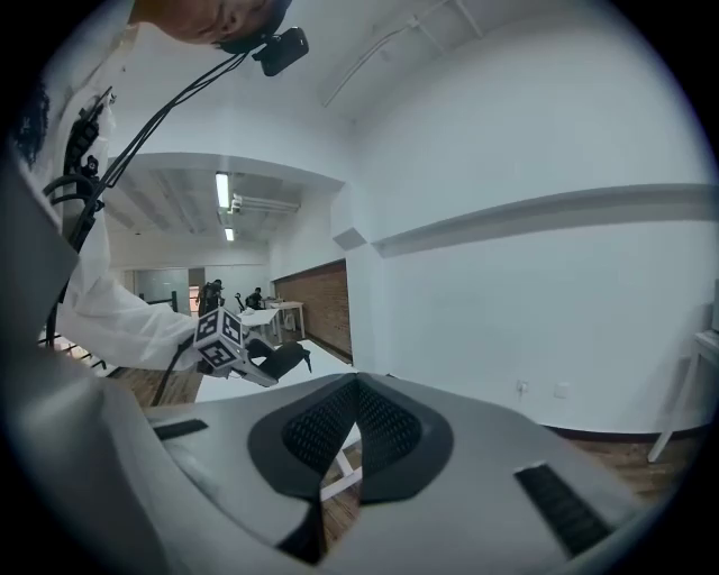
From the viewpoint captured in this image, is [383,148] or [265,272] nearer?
[383,148]

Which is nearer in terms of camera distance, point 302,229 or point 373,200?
point 373,200

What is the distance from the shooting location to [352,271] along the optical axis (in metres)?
1.62

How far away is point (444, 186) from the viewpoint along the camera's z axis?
854mm

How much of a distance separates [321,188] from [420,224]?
967mm

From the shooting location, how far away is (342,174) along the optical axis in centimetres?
132.0

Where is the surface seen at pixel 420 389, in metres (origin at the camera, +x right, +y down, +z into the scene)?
(0.031, 0.052, 0.077)

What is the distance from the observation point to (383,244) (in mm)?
1382

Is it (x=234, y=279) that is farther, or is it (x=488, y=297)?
(x=234, y=279)

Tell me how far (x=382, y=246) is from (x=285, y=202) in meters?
2.24

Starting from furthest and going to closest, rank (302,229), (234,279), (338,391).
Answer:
(234,279), (302,229), (338,391)

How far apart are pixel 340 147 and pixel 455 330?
70.27 inches

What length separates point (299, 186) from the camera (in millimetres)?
2515

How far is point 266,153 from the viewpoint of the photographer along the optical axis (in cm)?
95.6

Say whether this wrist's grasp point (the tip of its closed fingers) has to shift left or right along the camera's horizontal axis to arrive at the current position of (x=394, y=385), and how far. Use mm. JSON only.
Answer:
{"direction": "right", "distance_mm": 26}

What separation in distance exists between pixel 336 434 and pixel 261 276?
520.4cm

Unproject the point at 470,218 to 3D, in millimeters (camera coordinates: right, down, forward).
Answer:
(641, -401, 843)

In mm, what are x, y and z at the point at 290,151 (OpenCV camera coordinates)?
(-532, -1056, 1050)

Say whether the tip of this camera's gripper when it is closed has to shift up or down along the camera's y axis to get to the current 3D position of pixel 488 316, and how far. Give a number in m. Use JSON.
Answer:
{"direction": "down", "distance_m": 0.112}

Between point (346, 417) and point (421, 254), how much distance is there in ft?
3.87

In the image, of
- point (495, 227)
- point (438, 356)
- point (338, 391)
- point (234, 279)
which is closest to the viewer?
point (338, 391)

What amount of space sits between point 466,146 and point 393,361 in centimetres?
164.8

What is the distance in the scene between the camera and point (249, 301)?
3.81m

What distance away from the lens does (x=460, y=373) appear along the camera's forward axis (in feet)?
3.19

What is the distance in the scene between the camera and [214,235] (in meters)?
3.68

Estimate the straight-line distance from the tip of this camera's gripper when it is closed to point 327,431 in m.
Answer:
0.04

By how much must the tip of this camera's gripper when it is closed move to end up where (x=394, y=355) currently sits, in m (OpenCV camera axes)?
(0.317, 0.542, 1.304)
